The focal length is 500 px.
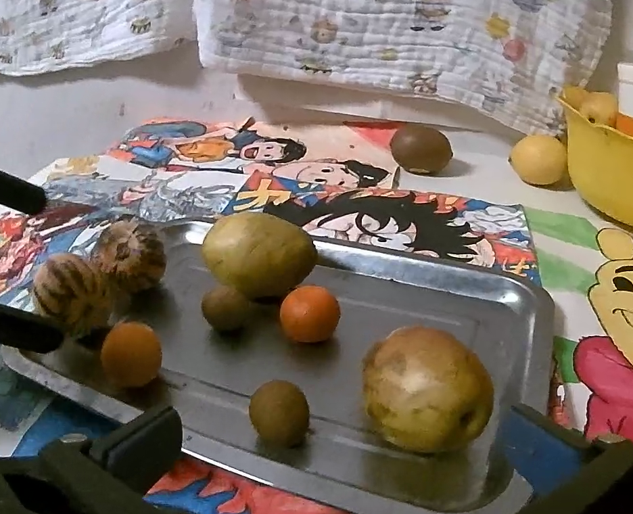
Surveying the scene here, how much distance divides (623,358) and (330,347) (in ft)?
0.607

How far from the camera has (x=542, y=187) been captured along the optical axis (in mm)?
502

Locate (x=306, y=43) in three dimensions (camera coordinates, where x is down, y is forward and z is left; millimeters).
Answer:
(-245, 548, 13)

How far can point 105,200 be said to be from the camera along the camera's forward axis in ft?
1.550

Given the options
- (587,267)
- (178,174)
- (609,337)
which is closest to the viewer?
(609,337)

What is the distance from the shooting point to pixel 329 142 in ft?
1.985

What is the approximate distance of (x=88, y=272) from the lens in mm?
278

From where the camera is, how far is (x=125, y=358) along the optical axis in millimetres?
244

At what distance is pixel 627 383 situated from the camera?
25.2cm

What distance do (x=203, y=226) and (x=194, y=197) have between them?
0.269 ft

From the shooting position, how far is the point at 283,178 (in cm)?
50.9

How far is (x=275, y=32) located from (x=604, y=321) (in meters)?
0.452

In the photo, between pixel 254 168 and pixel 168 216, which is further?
pixel 254 168

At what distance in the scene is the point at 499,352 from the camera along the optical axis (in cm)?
27.8

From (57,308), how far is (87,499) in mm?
227

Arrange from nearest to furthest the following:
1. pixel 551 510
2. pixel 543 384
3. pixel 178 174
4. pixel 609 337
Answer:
pixel 551 510 → pixel 543 384 → pixel 609 337 → pixel 178 174

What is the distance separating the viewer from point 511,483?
0.179 meters

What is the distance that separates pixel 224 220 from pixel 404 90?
12.83 inches

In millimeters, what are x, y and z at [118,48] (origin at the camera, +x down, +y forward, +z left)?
(-284, 610, 269)

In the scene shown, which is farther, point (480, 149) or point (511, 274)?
point (480, 149)

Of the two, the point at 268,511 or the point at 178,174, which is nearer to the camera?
the point at 268,511

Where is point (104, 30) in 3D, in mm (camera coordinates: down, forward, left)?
(-319, 615, 298)

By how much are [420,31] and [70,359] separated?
0.470m
